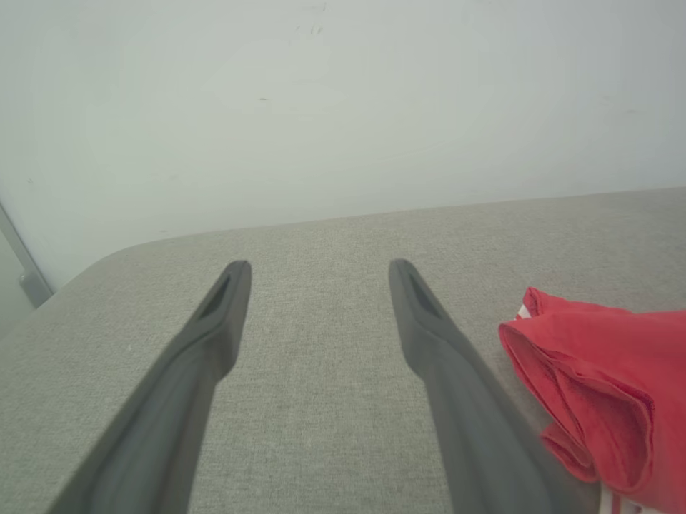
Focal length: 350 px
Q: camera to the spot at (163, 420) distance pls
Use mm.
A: 63
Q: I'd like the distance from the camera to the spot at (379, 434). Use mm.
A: 216
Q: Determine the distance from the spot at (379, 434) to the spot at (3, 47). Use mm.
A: 851
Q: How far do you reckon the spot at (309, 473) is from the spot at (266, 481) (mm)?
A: 25
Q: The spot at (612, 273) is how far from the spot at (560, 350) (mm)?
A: 163
